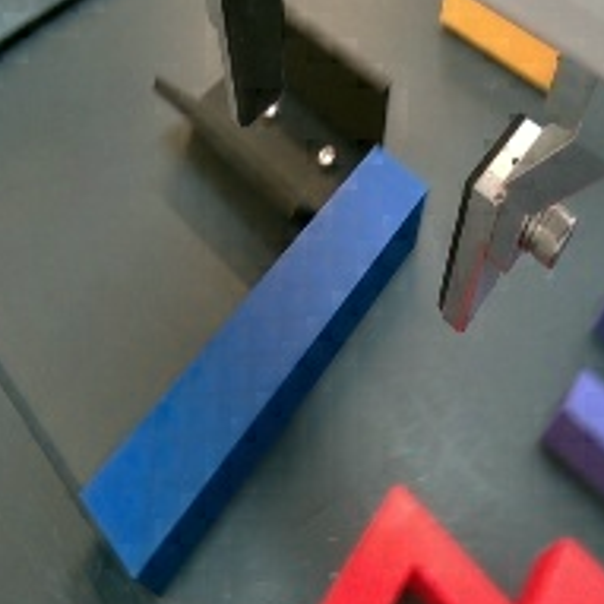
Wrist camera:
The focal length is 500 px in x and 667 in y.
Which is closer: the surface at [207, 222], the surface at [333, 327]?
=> The surface at [333, 327].
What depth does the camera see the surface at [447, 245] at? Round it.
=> About 30 centimeters.
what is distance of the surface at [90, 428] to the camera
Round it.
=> About 26 centimeters.
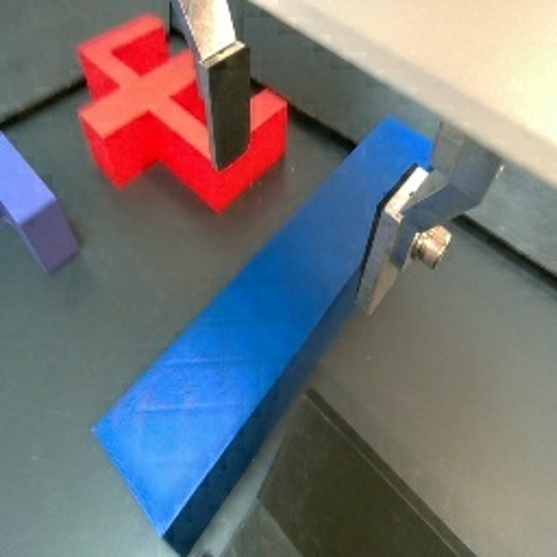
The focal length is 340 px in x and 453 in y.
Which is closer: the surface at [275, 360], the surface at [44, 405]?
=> The surface at [275, 360].
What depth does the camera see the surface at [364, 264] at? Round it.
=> About 13 centimeters.
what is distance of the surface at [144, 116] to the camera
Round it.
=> About 22 centimeters.
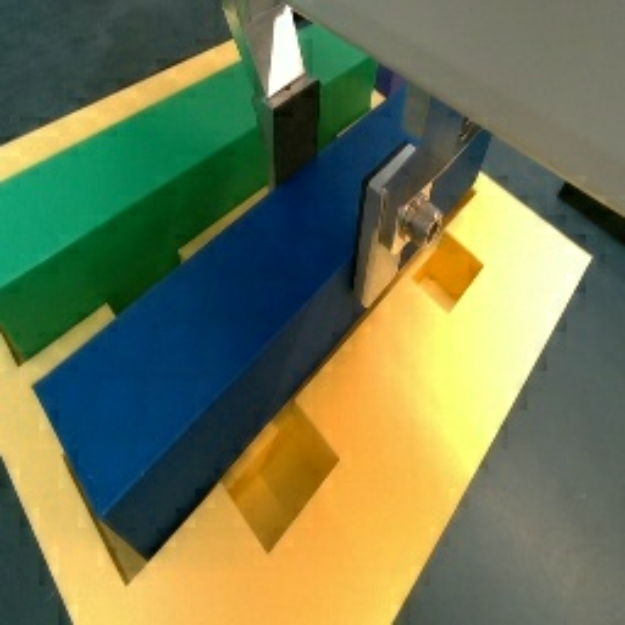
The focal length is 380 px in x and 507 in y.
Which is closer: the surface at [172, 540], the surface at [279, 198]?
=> The surface at [172, 540].
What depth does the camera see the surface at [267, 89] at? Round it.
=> About 12 centimeters.
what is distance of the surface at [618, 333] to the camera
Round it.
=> About 24 centimeters.
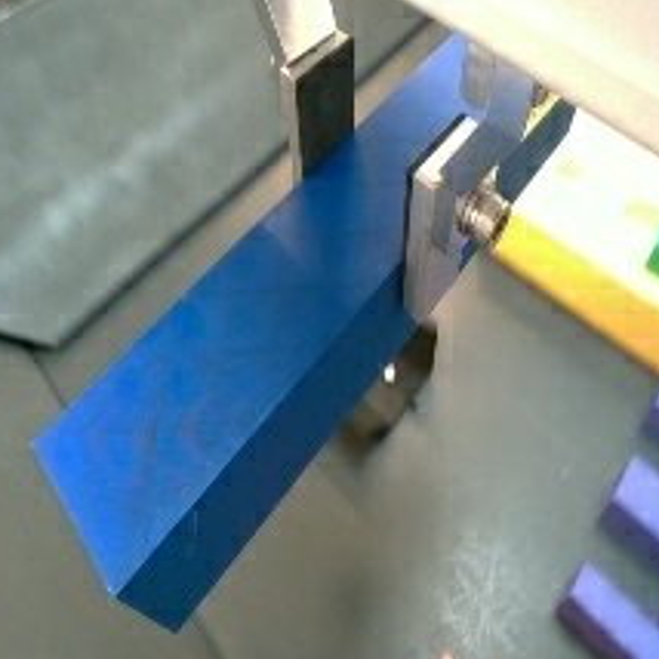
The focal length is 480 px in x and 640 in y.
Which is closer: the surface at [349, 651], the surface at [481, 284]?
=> The surface at [349, 651].
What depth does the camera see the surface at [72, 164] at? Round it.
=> About 46 centimeters.
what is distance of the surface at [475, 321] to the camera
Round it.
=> About 43 centimeters.
